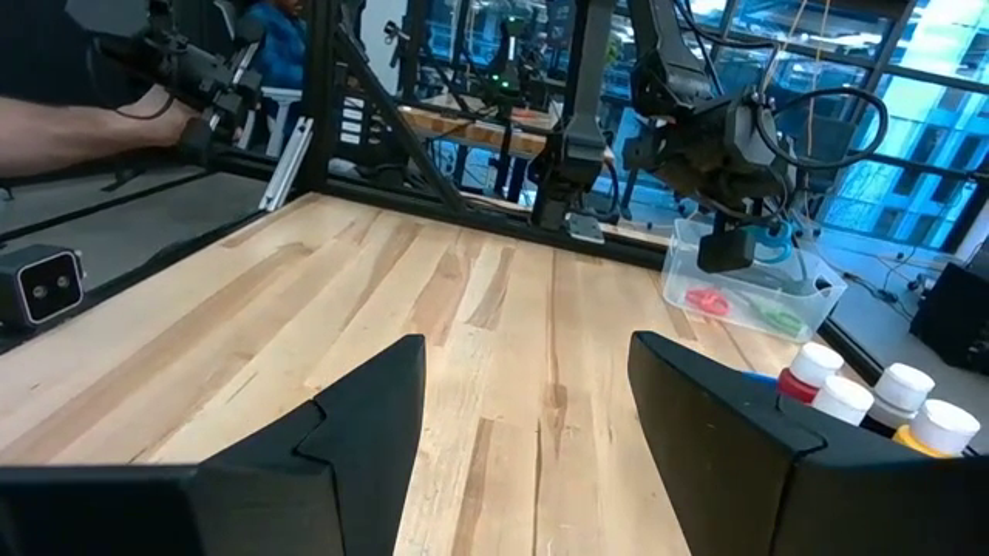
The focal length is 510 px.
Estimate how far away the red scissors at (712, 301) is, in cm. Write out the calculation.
Real span ~ 5.1 cm
Edge pixels: (692, 289), (727, 311)
Apparent span = sqrt((727 - 692)**2 + (311 - 289)**2) = 41 px
Depth = focal length * real span / apparent span = 510 * 5.1 / 41 = 63.4 cm
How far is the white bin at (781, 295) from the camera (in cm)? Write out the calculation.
Real span ~ 19.9 cm
Edge pixels: (667, 258), (833, 305)
Apparent span = sqrt((833 - 667)**2 + (305 - 258)**2) = 173 px
Depth = focal length * real span / apparent span = 510 * 19.9 / 173 = 58.7 cm
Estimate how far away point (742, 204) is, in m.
0.546
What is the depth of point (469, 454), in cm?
33.6
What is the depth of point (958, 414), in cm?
30.3
